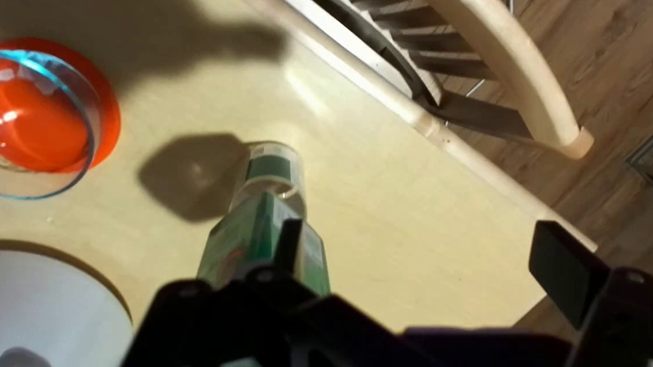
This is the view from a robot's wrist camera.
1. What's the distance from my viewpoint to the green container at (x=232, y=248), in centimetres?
31.1 cm
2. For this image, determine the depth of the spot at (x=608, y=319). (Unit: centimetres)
8.9 cm
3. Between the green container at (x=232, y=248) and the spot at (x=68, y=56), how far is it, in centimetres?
30.8 cm
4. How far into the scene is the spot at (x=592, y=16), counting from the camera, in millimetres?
1286 mm
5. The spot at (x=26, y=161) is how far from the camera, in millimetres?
495 mm
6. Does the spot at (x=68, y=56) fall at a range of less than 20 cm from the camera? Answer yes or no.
no
